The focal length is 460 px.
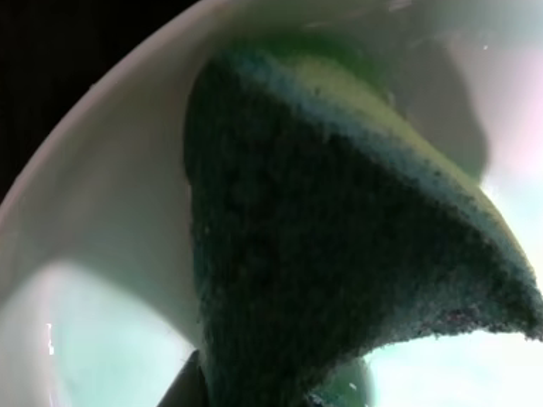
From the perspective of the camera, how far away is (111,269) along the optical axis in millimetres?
92

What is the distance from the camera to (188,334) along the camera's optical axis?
9.9cm

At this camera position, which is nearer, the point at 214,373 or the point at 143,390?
the point at 214,373

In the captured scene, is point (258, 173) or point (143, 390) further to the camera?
point (143, 390)

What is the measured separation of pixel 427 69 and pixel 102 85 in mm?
58

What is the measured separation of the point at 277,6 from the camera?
0.075 meters

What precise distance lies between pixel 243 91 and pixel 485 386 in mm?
111

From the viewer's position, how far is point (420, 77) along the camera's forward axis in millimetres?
87

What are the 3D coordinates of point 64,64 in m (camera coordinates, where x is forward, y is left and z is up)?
(0.074, 0.034, 0.023)

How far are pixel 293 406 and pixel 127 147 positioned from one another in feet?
0.170

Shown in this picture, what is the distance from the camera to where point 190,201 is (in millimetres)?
87

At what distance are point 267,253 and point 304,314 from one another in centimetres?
1.2

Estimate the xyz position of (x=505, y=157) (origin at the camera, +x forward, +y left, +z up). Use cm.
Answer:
(9.8, -4.7, 0.9)

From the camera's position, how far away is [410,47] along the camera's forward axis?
0.278 feet

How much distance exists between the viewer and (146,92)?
0.256ft

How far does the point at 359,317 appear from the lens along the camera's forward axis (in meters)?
0.079

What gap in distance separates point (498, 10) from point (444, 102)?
17 mm

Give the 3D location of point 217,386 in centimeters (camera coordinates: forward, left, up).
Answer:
(7.6, 0.9, -3.1)

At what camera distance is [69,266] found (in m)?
0.090

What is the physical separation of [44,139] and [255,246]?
0.137 ft
